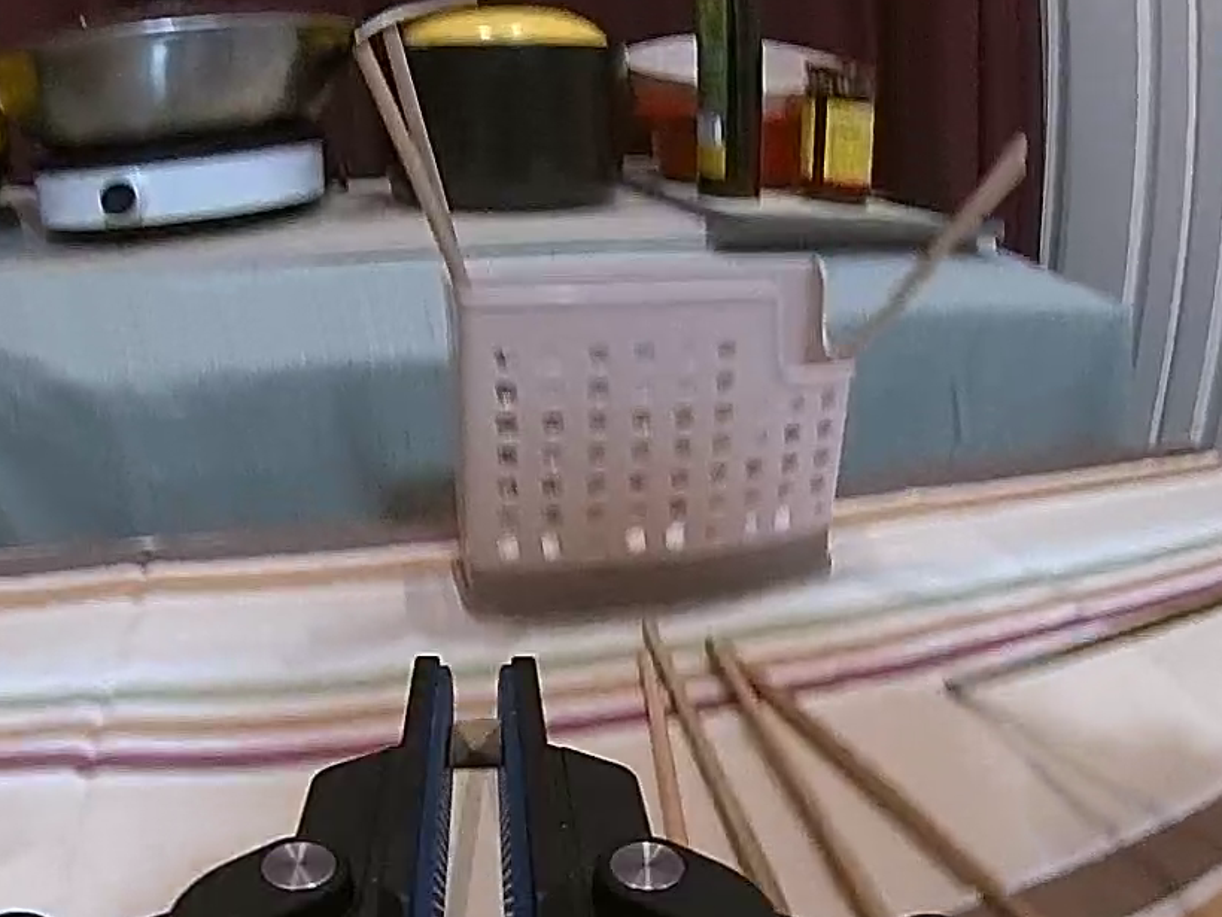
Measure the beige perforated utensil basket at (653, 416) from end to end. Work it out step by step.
Real span ≈ 16.3 cm
Endpoints: (650, 256), (660, 599)
Span in the image = sqrt((660 - 650)^2 + (599 - 256)^2) = 343 px
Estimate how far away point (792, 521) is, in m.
0.428
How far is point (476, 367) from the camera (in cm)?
37.6
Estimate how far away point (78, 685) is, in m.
0.366
